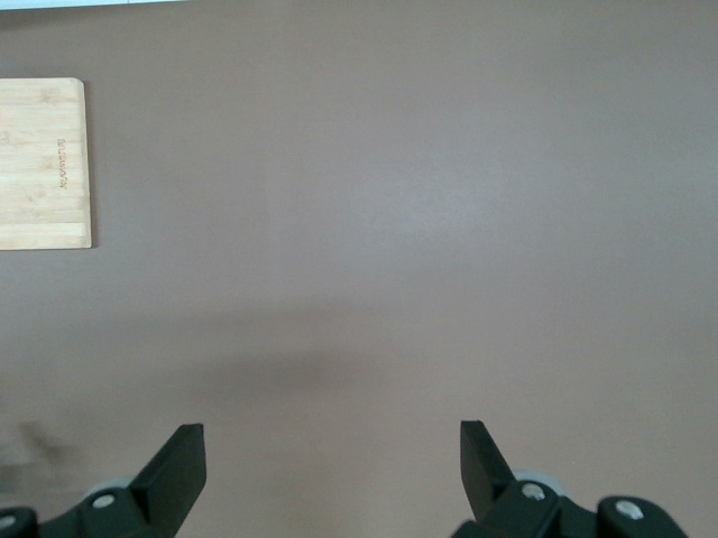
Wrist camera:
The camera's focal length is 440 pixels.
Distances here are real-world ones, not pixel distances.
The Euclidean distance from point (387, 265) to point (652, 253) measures 38.3 centimetres.
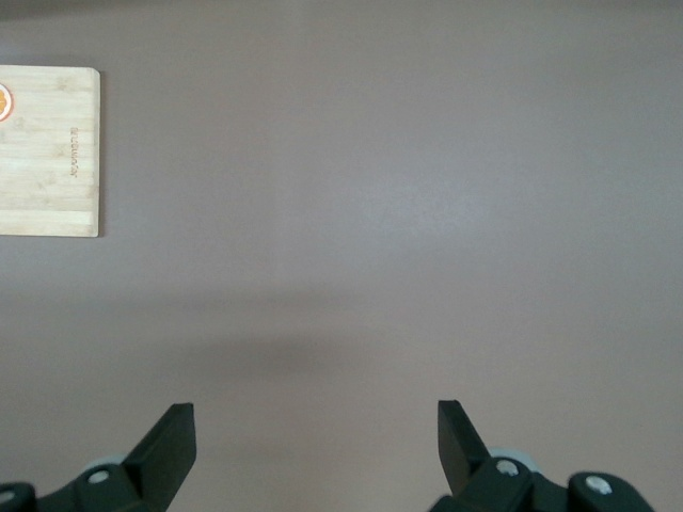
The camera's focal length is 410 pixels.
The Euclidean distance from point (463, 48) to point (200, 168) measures 41.3 centimetres.
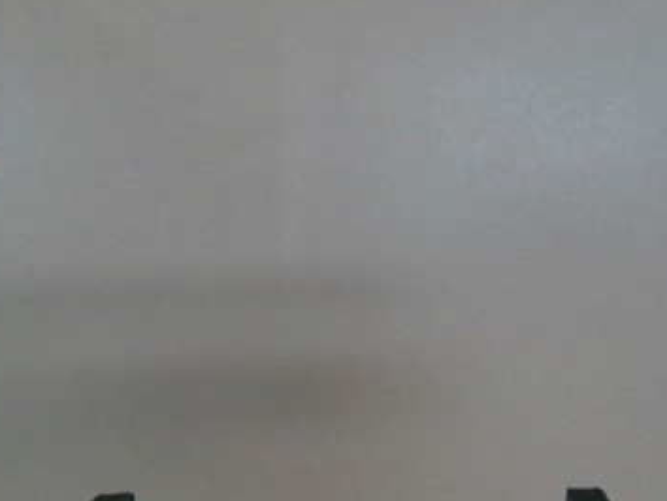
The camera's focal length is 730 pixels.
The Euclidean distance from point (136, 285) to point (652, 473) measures 45.8 centimetres.
